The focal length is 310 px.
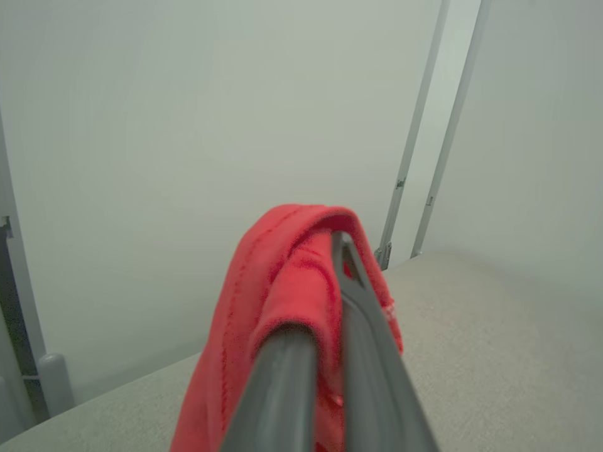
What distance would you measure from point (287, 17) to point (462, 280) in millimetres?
691

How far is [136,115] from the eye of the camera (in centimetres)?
49.6

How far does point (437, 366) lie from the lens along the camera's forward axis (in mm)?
434

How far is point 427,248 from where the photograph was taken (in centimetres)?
112.2

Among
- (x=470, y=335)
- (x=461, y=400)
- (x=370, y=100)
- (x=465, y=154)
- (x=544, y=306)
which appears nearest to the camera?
(x=461, y=400)

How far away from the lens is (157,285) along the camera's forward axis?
0.641 meters

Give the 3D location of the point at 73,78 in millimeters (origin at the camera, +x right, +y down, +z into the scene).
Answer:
(-306, -199, 428)

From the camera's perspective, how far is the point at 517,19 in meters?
0.747

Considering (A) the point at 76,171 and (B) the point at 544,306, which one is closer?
(A) the point at 76,171

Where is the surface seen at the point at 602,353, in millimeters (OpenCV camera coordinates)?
(585, 251, 523)

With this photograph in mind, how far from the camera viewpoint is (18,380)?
52.8 cm

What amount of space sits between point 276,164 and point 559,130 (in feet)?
2.398

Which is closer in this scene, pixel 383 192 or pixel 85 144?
pixel 85 144

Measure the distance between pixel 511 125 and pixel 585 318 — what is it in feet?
1.767

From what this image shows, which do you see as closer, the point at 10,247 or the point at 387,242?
the point at 10,247

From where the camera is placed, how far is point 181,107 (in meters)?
0.536

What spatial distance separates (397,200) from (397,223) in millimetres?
106

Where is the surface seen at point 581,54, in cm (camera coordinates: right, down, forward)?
(67.5, -41.7, 64.8)

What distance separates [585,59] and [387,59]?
48.4 cm

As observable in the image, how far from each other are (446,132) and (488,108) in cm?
15.1

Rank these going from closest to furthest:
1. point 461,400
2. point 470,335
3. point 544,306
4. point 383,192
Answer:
point 461,400 → point 470,335 → point 544,306 → point 383,192

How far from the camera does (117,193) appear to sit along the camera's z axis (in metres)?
0.524

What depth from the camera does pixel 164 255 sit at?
2.054 ft
